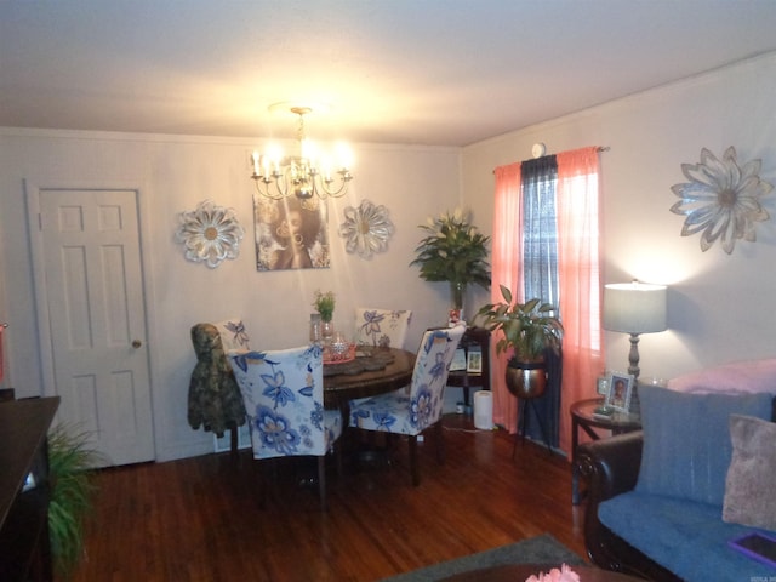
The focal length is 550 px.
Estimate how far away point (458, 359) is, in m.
4.60
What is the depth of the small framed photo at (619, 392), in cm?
316.4
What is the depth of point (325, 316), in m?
3.85
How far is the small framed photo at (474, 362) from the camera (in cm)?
457.0
